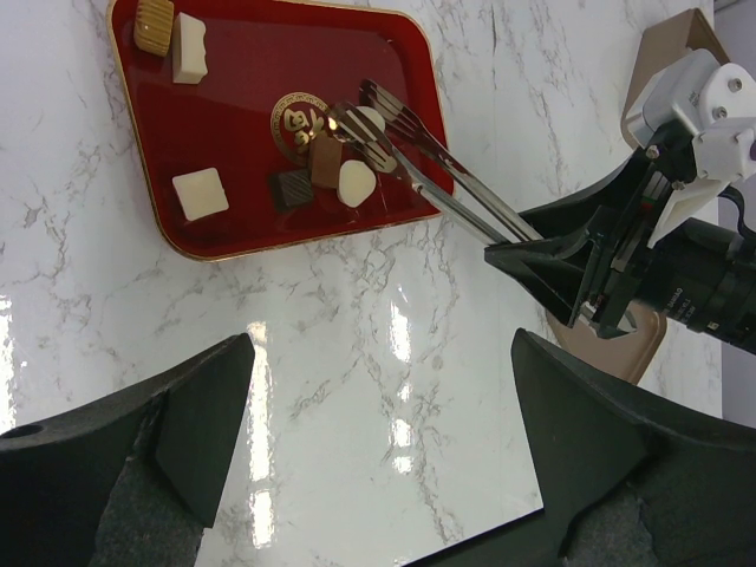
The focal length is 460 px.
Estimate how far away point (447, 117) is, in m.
0.422
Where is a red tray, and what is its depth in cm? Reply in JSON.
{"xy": [279, 53], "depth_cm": 33.2}
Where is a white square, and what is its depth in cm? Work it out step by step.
Pixel: (201, 191)
Edges: (193, 173), (208, 215)
Apparent span = √((208 − 193)² + (215 − 173)²) = 45 px
True span ≈ 2.7 cm
Distance = focal length × true span / apparent span = 460 × 2.7 / 45 = 27.6 cm
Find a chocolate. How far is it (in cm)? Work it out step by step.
Pixel: (289, 188)
Edges: (271, 195), (311, 184)
Apparent span = √((311 − 271)² + (195 − 184)²) = 41 px
True span ≈ 2.9 cm
Distance = focal length × true span / apparent span = 460 × 2.9 / 41 = 32.5 cm
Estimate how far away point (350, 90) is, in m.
0.365
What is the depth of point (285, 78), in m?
0.335
